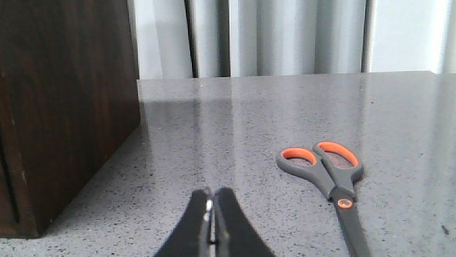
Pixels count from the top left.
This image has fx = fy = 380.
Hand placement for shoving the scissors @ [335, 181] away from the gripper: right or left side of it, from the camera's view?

Left.

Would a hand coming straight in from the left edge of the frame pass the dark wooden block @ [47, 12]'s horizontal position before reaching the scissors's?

Yes.

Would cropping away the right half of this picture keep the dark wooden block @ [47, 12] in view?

Yes.

